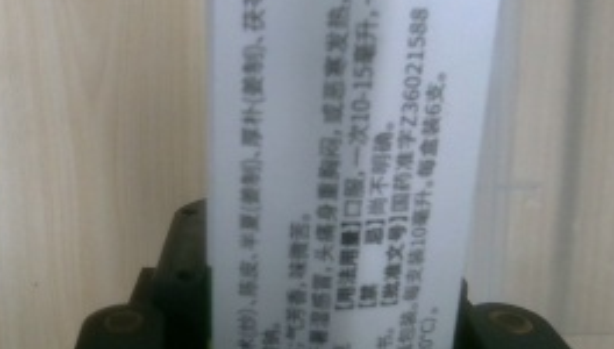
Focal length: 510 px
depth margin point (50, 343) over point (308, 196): 7.2 inches
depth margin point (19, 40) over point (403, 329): 6.4 inches
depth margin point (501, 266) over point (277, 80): 9.0 inches
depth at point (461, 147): 2.6 inches
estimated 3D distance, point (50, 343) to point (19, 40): 6.1 inches
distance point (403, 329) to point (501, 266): 9.3 inches
